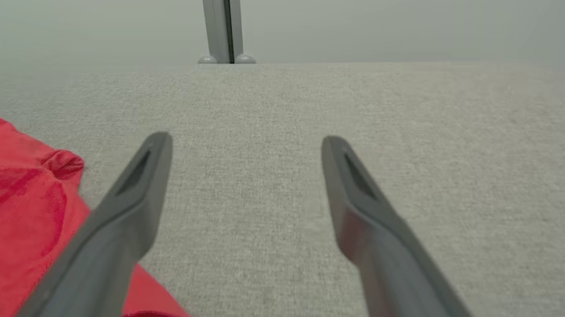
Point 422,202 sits 9.0 inches from the camera.
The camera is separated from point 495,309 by 7.2 inches.
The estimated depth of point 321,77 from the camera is 14.4 inches.
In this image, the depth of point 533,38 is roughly 24.9 inches.
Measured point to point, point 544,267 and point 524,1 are 21.8 inches apart.
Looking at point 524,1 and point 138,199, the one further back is point 524,1.
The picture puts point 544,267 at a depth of 7.8 inches.
